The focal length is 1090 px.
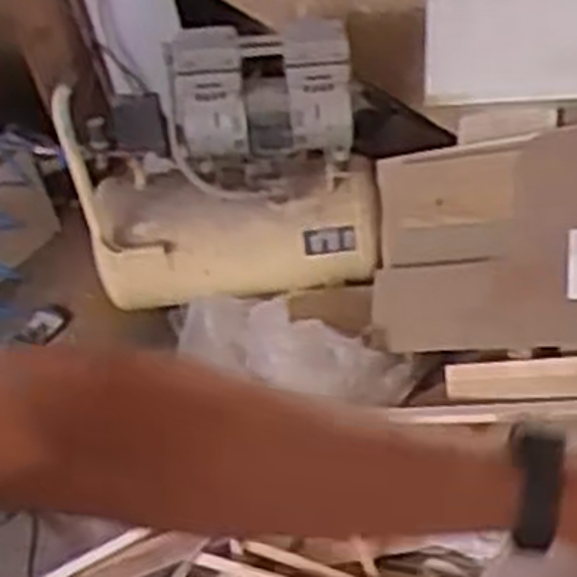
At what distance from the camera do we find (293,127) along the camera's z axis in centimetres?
179.8

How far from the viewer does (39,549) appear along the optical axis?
168.1 cm

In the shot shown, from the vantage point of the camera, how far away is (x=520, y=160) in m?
1.764

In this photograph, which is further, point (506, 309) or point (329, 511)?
point (506, 309)

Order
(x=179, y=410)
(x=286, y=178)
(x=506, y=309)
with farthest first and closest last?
(x=286, y=178), (x=506, y=309), (x=179, y=410)

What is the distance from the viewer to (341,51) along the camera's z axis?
1.717 m

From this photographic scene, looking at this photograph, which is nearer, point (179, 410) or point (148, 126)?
point (179, 410)

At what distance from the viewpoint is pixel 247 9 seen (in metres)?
1.990

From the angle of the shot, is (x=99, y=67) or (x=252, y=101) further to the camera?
(x=99, y=67)

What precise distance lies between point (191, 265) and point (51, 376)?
4.620 ft

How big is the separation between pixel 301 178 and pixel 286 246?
0.117m

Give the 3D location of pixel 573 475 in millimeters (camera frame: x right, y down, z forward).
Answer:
(129, 84, 481)

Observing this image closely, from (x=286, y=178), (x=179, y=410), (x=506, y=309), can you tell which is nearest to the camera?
(x=179, y=410)

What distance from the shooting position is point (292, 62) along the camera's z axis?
1753 millimetres

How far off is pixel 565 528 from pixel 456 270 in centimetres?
128.8

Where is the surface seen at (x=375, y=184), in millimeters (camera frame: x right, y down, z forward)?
(150, -178, 1892)

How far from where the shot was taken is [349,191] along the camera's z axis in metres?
1.882

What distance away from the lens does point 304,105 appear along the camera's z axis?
5.829ft

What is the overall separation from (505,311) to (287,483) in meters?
1.267

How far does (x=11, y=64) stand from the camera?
2.409 metres

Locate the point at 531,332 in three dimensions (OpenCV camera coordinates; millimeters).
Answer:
(372, 65, 1648)

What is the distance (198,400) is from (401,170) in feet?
4.759

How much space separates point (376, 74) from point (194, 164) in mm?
373
